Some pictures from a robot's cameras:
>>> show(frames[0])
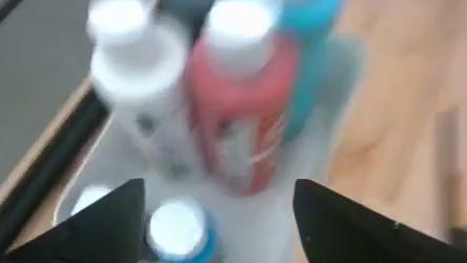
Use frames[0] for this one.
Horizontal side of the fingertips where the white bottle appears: left
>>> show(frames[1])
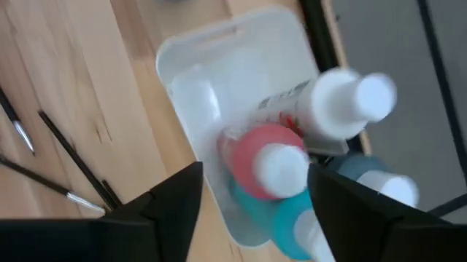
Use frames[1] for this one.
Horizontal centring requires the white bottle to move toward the left.
